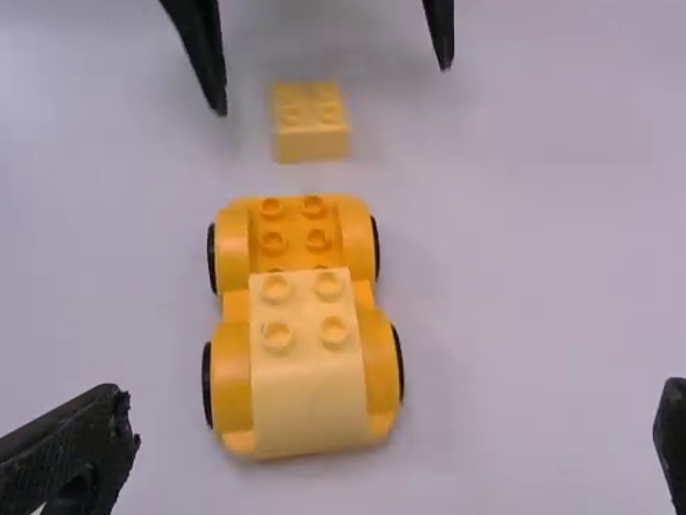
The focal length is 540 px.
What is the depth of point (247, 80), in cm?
28.9
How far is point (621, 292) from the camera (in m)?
0.23
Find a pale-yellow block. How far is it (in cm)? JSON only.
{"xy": [307, 356], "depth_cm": 15.3}
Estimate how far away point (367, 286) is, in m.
0.19
